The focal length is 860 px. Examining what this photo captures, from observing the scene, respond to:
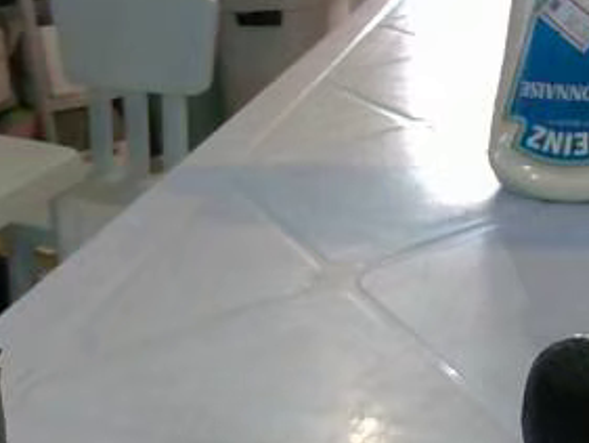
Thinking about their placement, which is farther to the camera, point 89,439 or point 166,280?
point 166,280

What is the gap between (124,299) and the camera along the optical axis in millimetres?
270

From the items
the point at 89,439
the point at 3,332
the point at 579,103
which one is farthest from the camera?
the point at 579,103

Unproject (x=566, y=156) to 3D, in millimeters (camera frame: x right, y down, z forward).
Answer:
(94, -22, 312)

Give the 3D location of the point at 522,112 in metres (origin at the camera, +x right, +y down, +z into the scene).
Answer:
(0.079, -0.037, 0.314)

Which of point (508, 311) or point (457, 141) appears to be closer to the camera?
point (508, 311)

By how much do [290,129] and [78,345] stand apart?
0.210 metres

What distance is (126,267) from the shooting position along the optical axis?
0.955 ft

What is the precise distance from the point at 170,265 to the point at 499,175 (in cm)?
12.8

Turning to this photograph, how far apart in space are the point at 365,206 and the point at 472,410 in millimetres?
131

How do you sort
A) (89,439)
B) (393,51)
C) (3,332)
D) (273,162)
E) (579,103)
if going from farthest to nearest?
(393,51), (273,162), (579,103), (3,332), (89,439)

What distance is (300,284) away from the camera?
0.901ft

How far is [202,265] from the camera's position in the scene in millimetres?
291

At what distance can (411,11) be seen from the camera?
67.9cm

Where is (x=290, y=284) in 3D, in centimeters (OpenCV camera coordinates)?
(-0.2, 2.0, 27.5)

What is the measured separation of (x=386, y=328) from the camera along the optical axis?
0.248m

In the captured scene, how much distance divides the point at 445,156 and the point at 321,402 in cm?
18.7

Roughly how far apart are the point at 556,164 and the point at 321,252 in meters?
0.089

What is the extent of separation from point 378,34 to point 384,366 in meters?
0.424

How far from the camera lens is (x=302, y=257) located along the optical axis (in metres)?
0.293

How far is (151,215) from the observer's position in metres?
0.333

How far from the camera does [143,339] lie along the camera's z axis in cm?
24.7

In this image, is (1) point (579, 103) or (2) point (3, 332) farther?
(1) point (579, 103)
